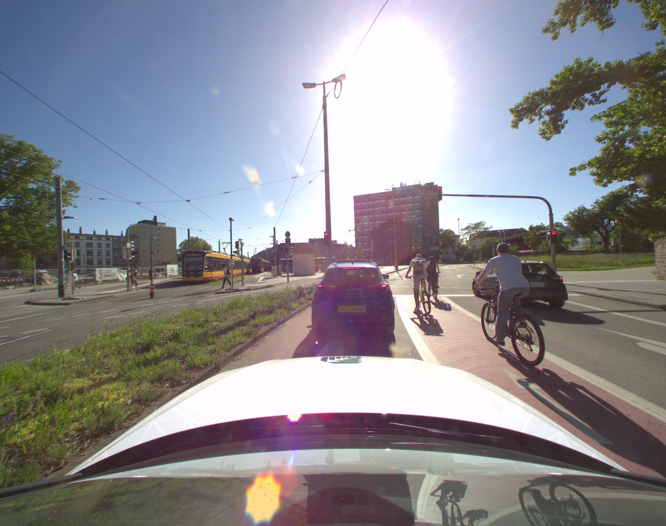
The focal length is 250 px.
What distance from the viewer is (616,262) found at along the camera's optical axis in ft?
82.6

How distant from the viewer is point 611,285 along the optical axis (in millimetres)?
12176

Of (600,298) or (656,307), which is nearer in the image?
(656,307)

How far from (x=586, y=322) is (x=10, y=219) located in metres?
52.9

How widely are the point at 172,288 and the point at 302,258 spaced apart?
15.4m

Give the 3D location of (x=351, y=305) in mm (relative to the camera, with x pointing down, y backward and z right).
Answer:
(886, -5091, 292)

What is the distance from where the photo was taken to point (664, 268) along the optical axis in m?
14.2

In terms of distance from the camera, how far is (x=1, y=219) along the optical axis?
30000mm

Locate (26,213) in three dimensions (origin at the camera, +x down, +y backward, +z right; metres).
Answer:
(-6.29, -32.81, -40.92)

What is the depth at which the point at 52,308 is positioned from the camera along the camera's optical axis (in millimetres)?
11225

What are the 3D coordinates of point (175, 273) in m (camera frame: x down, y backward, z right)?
(2.50, -54.10, -35.32)

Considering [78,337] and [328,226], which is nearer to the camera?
[78,337]

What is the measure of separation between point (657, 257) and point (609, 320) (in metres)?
16.1

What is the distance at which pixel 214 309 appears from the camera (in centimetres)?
709

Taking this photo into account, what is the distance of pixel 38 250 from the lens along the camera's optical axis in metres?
33.9

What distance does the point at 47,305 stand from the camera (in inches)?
484

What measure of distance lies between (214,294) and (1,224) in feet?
123

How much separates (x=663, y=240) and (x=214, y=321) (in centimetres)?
2304

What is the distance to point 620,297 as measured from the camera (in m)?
9.03

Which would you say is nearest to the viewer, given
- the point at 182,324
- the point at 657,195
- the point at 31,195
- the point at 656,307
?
the point at 182,324

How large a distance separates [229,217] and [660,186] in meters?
22.1

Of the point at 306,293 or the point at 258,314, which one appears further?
the point at 306,293

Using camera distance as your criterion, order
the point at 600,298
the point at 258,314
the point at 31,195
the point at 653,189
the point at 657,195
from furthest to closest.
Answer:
the point at 31,195
the point at 657,195
the point at 653,189
the point at 600,298
the point at 258,314
